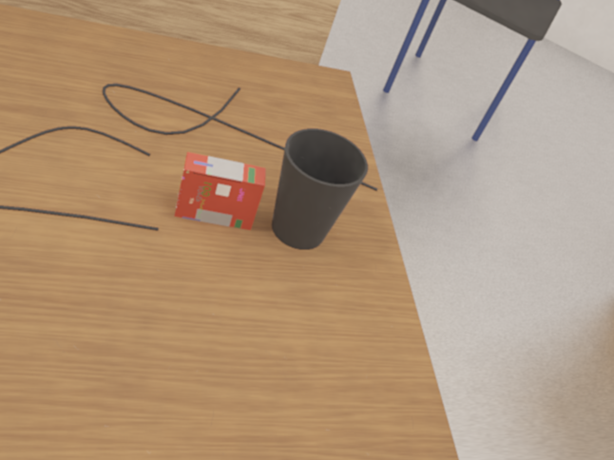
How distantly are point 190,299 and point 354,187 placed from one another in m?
0.194

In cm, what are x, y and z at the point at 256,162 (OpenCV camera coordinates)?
(-6.2, -8.2, 81.1)

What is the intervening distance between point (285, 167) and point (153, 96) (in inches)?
10.57

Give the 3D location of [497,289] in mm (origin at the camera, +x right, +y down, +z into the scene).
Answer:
(553, 173, 1914)

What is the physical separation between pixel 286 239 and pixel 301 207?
58mm

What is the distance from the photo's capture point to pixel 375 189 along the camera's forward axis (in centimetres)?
83.6

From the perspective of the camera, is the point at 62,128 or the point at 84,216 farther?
the point at 62,128

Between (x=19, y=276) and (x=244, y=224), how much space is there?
0.229 m

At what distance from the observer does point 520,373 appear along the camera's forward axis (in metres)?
1.718

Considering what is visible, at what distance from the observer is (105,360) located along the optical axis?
1.888ft

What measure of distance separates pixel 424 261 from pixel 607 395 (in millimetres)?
598

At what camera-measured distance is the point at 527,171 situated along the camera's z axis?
7.859 feet

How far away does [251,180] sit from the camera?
68.1 centimetres

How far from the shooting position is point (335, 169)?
72.7 cm

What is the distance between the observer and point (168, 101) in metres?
0.842

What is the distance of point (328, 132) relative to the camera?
0.706 meters

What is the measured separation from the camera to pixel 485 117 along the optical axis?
236.6cm

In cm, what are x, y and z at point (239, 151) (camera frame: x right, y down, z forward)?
(-8.4, -9.7, 81.7)

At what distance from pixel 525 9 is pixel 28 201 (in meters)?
2.007
